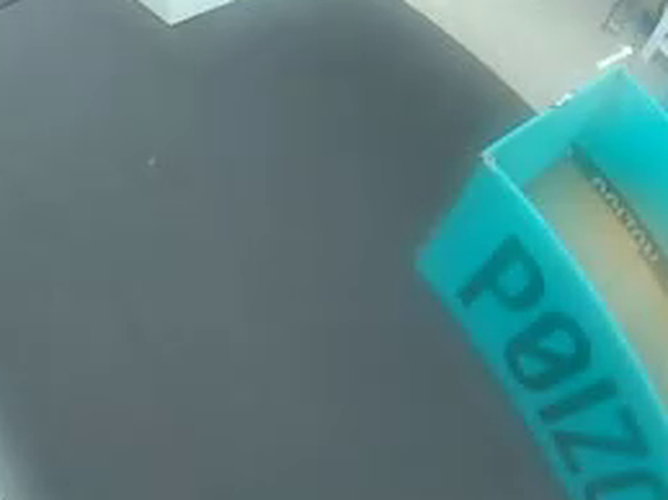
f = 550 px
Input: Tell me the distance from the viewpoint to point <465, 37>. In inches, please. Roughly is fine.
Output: Roughly 27 inches.
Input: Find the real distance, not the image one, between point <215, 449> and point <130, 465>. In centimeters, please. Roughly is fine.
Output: Around 7 centimeters.
